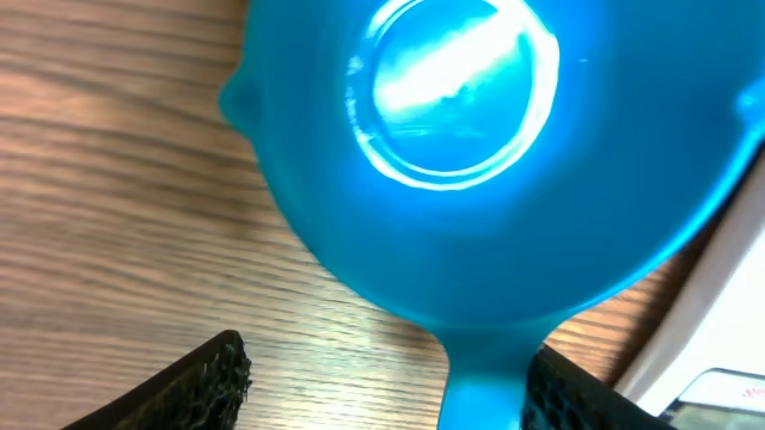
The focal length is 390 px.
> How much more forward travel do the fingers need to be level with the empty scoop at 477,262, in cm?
Roughly 1.6 centimeters.
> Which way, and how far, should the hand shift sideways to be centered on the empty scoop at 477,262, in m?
That's 0.026 meters to the right.
